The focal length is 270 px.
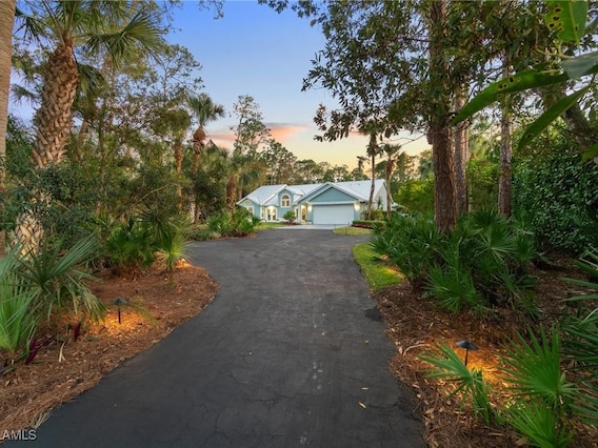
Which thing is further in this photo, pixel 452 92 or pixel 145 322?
pixel 145 322

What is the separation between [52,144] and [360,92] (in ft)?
20.0

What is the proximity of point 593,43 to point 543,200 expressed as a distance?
5.49 meters

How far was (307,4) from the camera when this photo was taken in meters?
4.82

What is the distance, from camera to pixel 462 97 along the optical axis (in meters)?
3.40

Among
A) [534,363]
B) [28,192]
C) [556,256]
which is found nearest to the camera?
[534,363]

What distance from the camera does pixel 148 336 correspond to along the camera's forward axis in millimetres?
4536

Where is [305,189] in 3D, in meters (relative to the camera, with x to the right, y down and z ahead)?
(0.97, -4.70, 37.87)

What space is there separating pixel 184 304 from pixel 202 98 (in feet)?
59.0

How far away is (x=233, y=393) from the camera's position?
313 centimetres

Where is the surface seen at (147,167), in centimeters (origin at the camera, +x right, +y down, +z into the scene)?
(-405, -151, 741)

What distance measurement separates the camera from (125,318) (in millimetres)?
4987

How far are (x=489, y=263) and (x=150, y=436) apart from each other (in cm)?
483

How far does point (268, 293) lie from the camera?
21.6ft

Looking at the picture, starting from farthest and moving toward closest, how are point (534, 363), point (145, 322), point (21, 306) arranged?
point (145, 322) → point (21, 306) → point (534, 363)

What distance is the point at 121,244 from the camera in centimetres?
716

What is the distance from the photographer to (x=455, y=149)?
9868 mm

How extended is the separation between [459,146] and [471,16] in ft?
25.6

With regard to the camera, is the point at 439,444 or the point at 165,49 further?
the point at 165,49

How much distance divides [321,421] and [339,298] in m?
3.65

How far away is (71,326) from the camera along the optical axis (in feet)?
13.8

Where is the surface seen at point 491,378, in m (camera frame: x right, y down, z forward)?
(2.26, 1.82, 3.22)

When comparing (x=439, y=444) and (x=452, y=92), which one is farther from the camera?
(x=452, y=92)
